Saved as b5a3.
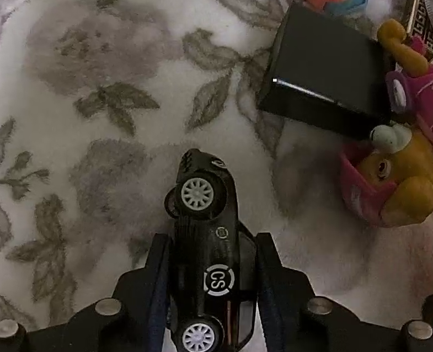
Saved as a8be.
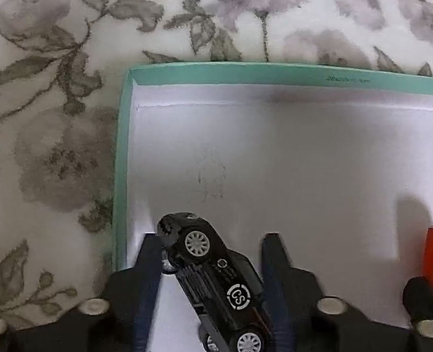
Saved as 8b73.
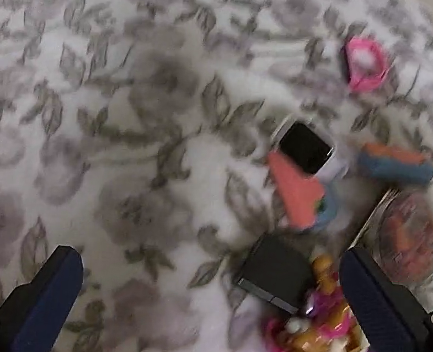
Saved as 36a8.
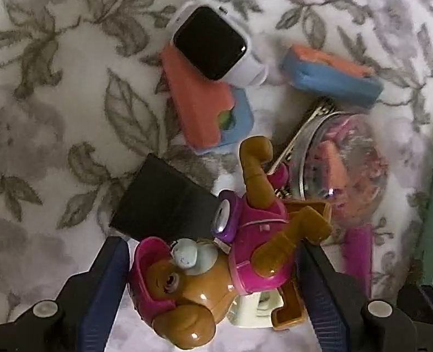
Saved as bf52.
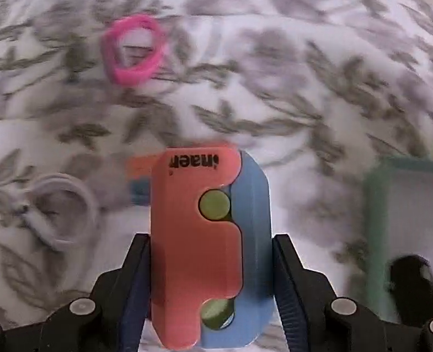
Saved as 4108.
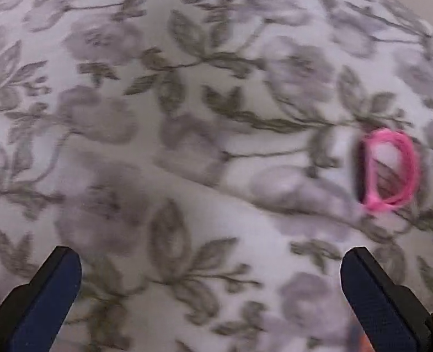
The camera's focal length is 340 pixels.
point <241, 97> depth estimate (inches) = 9.9
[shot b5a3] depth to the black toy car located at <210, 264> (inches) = 3.9
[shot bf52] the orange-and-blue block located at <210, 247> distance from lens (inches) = 4.3
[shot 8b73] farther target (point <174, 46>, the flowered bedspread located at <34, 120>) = point <174, 46>
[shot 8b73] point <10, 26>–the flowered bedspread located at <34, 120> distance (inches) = 6.3
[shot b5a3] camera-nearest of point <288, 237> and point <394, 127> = point <394, 127>
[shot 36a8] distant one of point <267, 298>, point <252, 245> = point <267, 298>
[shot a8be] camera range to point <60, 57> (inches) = 7.0
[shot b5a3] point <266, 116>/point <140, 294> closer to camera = point <140, 294>
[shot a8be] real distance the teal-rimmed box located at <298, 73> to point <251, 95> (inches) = 1.1
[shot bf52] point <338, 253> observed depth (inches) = 8.6
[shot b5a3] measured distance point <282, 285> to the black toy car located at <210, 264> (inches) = 0.9
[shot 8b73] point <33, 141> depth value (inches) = 10.5
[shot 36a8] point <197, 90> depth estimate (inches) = 7.2
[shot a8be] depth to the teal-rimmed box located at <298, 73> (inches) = 6.2
